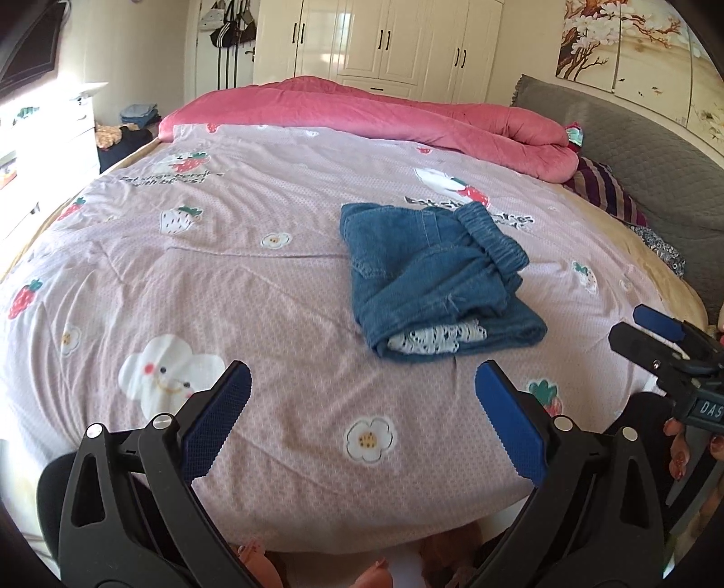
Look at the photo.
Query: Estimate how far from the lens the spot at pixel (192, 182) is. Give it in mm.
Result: 400 mm
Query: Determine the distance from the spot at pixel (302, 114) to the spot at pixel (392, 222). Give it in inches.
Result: 24.0 in
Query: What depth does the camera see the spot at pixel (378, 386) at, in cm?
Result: 19.0 cm
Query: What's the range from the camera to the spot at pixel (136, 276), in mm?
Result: 228 mm
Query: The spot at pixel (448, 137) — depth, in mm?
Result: 713 mm
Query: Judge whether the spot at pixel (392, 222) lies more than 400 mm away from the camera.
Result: no
